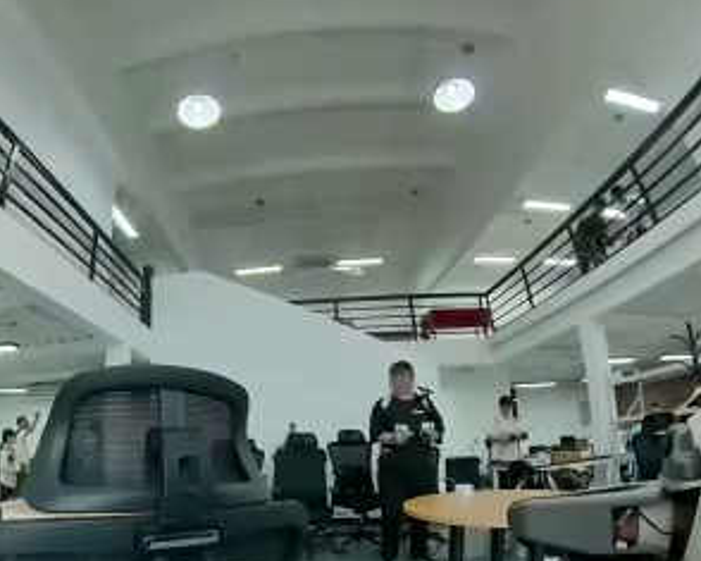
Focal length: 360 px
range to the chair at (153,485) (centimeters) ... 30
